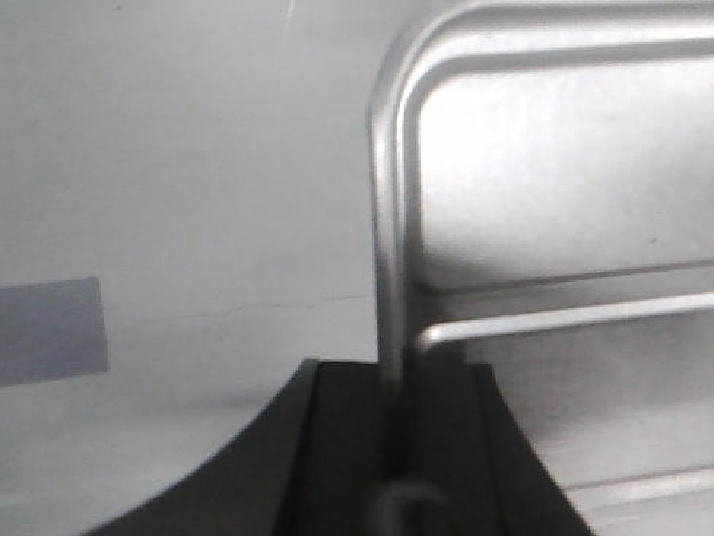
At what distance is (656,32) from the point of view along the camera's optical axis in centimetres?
12.2

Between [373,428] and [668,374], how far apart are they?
8.2cm

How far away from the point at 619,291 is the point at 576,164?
1.01 inches

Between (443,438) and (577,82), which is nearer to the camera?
(443,438)

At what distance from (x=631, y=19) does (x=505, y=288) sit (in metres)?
0.051

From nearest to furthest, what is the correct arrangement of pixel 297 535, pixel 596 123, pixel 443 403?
pixel 297 535 < pixel 443 403 < pixel 596 123

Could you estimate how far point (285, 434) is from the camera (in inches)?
3.62

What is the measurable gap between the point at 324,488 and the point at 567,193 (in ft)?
0.240

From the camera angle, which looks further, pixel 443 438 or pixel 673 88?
pixel 673 88

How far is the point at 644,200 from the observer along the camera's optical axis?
0.441 feet

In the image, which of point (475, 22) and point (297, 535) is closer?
point (297, 535)

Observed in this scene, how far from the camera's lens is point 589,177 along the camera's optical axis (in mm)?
132

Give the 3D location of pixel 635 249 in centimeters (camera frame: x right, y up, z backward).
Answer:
(5.3, 0.4, -13.6)

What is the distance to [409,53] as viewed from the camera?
11.1 centimetres

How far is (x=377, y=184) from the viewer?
0.112 m

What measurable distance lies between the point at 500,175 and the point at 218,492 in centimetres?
7.5

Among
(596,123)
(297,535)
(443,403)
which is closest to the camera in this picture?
(297,535)

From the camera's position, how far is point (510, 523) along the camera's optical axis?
7.6cm

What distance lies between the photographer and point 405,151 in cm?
12.1

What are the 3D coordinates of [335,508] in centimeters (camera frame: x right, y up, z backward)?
(-0.2, -2.8, -8.4)

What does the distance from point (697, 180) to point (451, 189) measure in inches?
1.94

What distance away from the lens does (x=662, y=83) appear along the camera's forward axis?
130mm

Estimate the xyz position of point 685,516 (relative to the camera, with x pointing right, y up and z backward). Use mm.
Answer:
(85, -64, -187)
